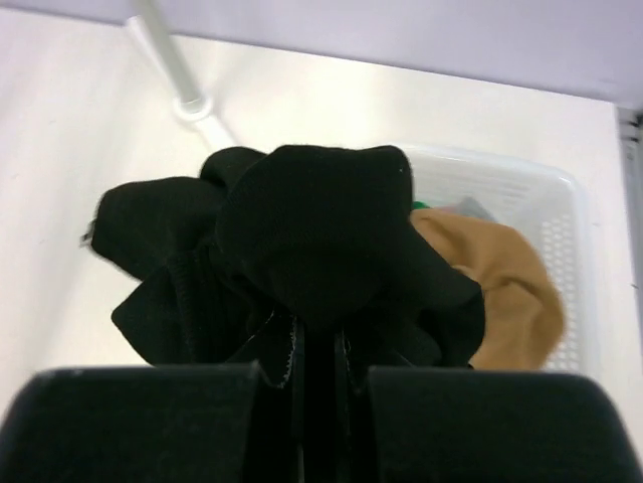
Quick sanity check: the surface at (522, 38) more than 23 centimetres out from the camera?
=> Yep.
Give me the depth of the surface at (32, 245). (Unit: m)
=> 0.502 metres or so.
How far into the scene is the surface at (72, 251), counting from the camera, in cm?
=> That's 50.3 centimetres.
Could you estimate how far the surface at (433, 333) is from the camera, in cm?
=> The surface at (433, 333) sits about 13.2 centimetres away.
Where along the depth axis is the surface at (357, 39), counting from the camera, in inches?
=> About 23.2 inches from the camera.
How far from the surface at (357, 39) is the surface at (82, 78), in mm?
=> They're about 417 millimetres apart.
